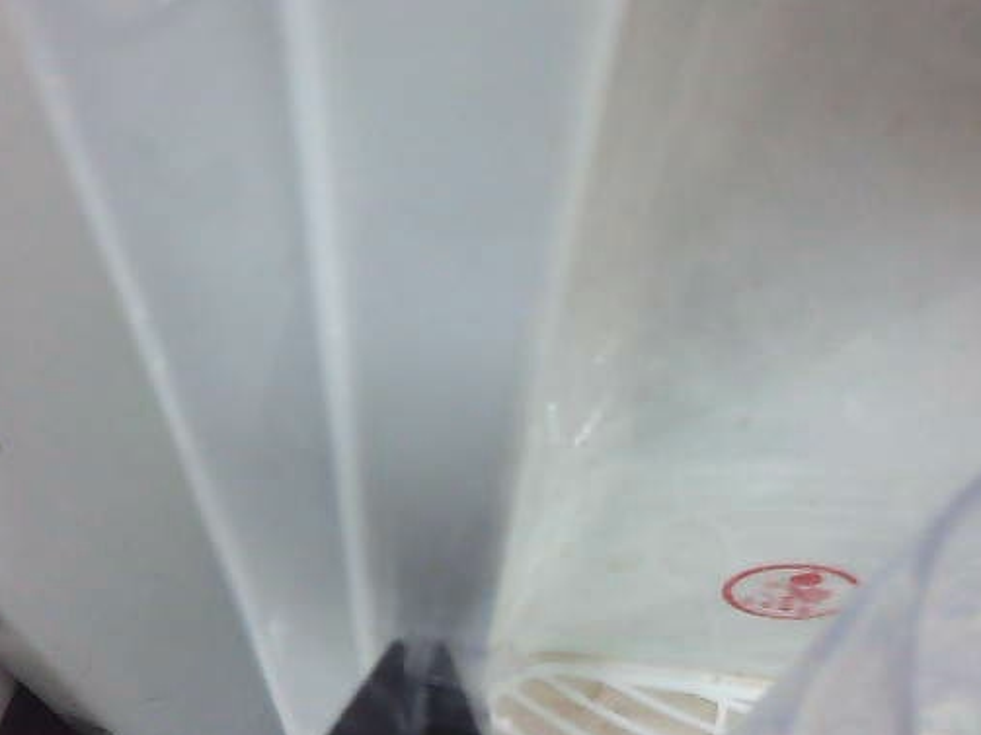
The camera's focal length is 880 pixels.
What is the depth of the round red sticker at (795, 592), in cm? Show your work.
Physical size ~ 2.4 cm
Opposite edges: (722, 592), (849, 592)
Size in pixels = 849 - 722 = 127 px
Depth = focal length * physical size / size in pixels = 880 * 2.4 / 127 = 16.6 cm
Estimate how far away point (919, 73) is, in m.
0.086
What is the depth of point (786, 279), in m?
0.107
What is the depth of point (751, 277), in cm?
10.8
